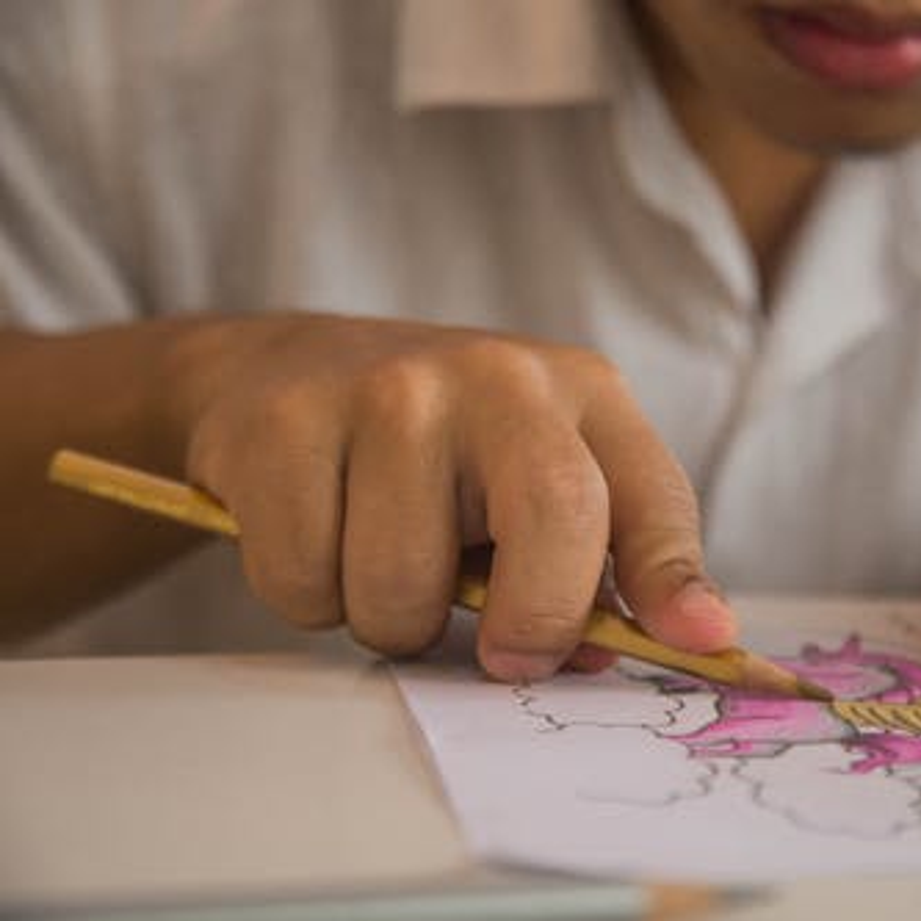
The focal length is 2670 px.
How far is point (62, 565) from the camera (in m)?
0.671
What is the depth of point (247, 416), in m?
0.526
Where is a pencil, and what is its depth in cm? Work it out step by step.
Pixel: (468, 576)
Edges: (53, 466), (828, 698)
Size in pixels = √((828 - 53)² + (698 - 466)²) = 809 px
Real size ≈ 16.0 cm
Distance from the camera = focal length · real size / size in pixels = 2670 · 16.0 / 809 = 52.8 cm
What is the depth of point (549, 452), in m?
0.503
